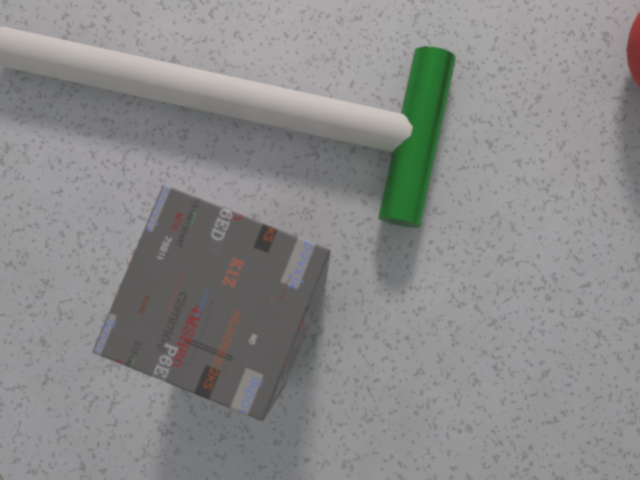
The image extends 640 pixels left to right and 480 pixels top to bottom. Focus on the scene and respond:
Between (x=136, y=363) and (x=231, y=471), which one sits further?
(x=231, y=471)

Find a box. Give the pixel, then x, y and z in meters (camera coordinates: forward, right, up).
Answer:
(215, 303), at (0.311, -0.040, -0.024)

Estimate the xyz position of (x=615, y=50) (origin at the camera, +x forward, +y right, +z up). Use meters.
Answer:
(0.528, 0.192, 0.123)

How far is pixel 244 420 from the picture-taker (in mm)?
501

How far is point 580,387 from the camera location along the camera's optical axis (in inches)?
19.81

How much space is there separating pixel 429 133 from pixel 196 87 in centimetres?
14.6

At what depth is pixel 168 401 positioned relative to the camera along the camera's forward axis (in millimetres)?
502

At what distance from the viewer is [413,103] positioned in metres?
0.50

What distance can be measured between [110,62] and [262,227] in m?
0.24

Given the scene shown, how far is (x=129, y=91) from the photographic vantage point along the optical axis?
1.664 ft

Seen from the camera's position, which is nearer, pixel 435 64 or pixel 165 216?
pixel 165 216

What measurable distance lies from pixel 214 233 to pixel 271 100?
202 mm

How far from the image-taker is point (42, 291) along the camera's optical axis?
510 mm

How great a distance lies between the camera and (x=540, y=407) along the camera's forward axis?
1.647 ft

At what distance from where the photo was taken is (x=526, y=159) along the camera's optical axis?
520 millimetres

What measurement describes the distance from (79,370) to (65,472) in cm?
6.2

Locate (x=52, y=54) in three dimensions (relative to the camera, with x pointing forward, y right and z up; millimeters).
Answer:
(501, -165, 115)
